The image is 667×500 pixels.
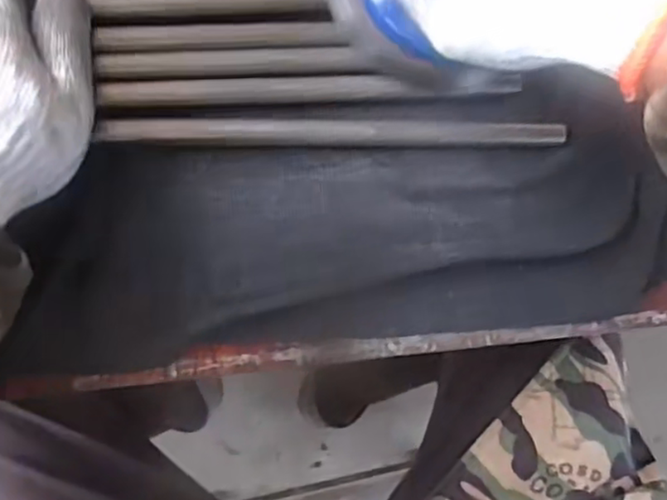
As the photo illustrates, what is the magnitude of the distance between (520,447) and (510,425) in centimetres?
1.6

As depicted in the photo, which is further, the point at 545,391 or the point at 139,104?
the point at 545,391

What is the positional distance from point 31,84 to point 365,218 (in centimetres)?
17.1

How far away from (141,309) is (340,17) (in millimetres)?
185

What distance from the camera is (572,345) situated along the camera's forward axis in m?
0.471

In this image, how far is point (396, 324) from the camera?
340mm

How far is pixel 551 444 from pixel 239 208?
285mm

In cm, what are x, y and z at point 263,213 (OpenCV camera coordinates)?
(-3.7, -1.9, 33.5)

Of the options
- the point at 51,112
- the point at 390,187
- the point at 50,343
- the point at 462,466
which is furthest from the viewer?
the point at 462,466

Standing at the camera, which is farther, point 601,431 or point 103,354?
point 601,431

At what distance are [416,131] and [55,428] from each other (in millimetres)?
283

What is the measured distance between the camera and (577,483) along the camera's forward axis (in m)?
0.451

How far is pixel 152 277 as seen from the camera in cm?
32.4

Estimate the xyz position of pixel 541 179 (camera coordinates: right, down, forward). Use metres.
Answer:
(0.118, -0.040, 0.368)

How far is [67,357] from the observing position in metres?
0.311

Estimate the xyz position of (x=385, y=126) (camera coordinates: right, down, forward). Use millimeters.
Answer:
(29, -69, 357)

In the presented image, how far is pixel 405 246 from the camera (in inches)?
13.49

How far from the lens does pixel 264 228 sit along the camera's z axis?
33.2 cm

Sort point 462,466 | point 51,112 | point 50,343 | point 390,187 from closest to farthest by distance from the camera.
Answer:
point 51,112 → point 50,343 → point 390,187 → point 462,466

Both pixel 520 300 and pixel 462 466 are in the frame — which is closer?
pixel 520 300

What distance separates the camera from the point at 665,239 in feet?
1.229

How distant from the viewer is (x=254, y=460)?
973 millimetres
